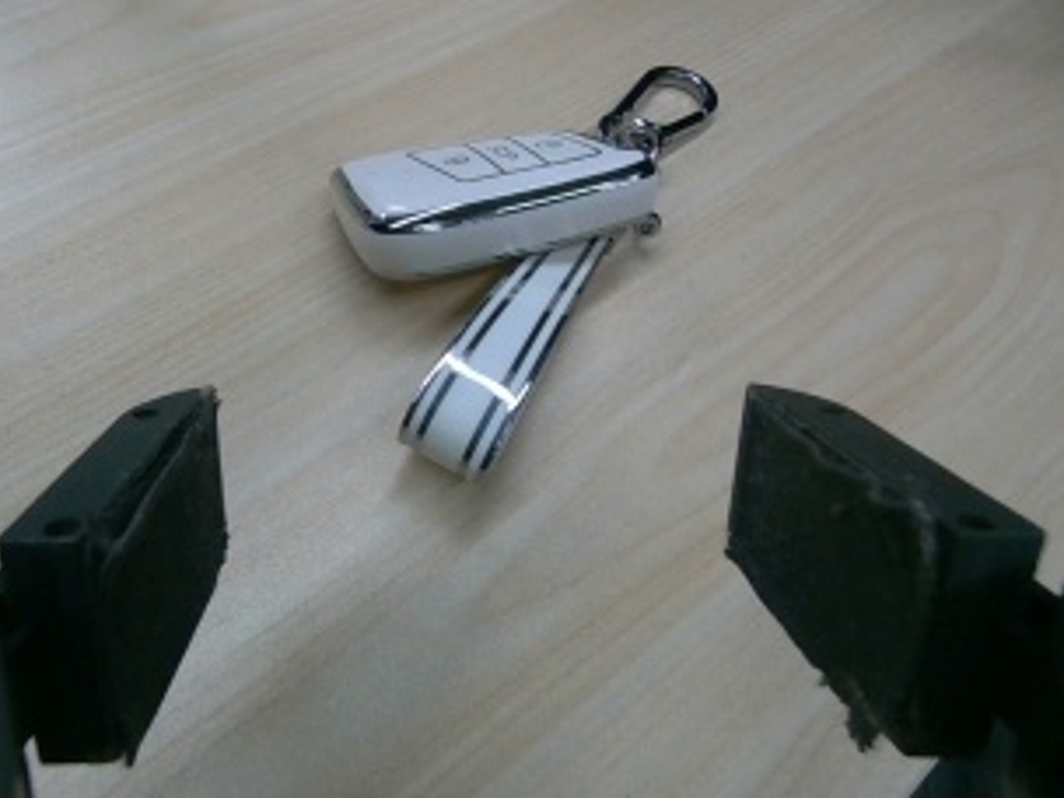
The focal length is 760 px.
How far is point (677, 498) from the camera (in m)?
0.15
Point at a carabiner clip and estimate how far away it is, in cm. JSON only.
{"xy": [638, 131], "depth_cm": 19.4}
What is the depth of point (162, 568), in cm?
7.6
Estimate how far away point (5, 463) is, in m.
0.14
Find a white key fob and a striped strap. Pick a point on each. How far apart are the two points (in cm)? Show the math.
White key fob: at (453, 208), depth ≈ 15.1 cm
Striped strap: at (463, 411), depth ≈ 13.4 cm
Offset in the image plane ≈ 4.0 cm
Depth offset = 15.1 - 13.4 = 1.7 cm
Distance = sqrt(offset in the image plane^2 + depth offset^2) = sqrt(4.0^2 + 1.7^2) = 4.3 cm
